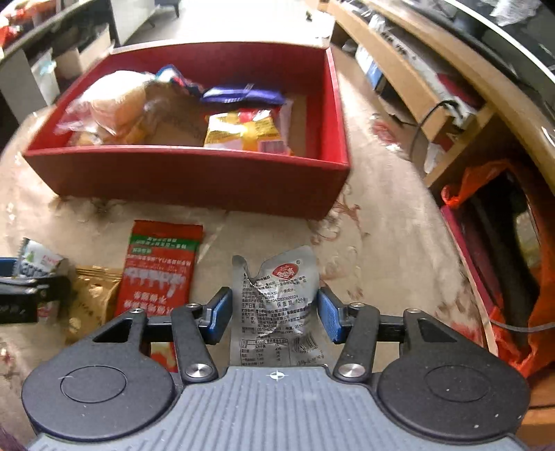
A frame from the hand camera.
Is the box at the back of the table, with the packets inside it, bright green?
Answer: No, it's dark red.
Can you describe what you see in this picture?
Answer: Your black gripper is over a silver packet on a patterned tabletop, with other snack packets to the left and an open box holding more packages behind.
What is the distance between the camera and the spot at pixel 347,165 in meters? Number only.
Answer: 0.15
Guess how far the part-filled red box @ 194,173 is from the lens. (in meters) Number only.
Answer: 0.16
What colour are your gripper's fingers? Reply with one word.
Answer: Black
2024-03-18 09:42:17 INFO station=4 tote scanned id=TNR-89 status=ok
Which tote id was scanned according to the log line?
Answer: TNR-89
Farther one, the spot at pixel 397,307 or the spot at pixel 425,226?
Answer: spot at pixel 425,226
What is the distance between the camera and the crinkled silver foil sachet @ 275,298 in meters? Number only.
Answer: 0.13
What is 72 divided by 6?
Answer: It's 12.
